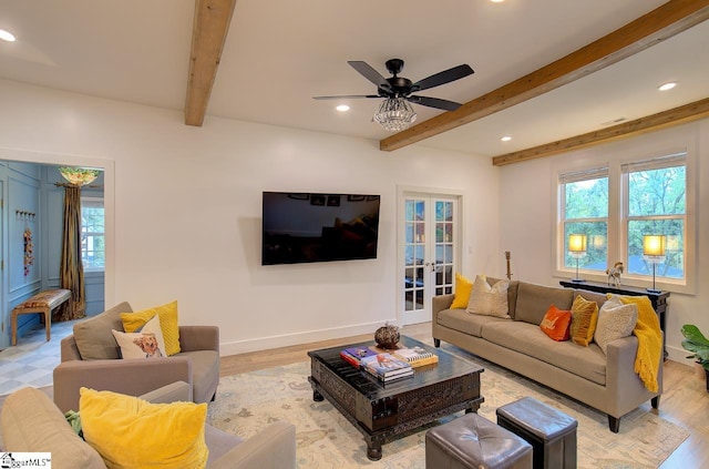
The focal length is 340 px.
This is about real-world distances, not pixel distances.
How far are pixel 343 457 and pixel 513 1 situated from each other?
9.95 feet

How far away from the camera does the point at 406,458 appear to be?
225cm

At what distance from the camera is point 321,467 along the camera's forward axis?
2166mm

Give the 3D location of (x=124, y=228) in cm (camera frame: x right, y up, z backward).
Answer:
(-239, 6, -357)

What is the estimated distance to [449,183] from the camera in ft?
18.6

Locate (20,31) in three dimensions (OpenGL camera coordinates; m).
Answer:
(-2.28, 1.38, -2.34)

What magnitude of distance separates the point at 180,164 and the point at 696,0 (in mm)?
4310

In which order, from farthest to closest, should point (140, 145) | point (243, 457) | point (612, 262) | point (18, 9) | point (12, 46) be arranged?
point (612, 262)
point (140, 145)
point (12, 46)
point (18, 9)
point (243, 457)

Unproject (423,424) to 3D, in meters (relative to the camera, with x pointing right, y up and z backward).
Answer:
(0.48, -1.31, -2.38)

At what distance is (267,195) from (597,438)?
147 inches

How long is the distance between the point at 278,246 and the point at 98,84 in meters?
2.34

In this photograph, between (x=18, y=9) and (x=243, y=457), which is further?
(x=18, y=9)

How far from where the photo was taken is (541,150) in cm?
530

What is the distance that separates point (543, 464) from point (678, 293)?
3.50m

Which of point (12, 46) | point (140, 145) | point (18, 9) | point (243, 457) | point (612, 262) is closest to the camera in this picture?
point (243, 457)

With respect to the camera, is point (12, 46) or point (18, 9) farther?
point (12, 46)

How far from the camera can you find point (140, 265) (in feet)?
11.9

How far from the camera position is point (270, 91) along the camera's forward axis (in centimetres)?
330

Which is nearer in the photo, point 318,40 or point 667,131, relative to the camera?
point 318,40

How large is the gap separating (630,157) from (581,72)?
8.50 feet

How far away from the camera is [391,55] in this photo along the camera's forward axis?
266 centimetres

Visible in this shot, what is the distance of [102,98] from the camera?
347 centimetres

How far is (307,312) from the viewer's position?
4.54 meters
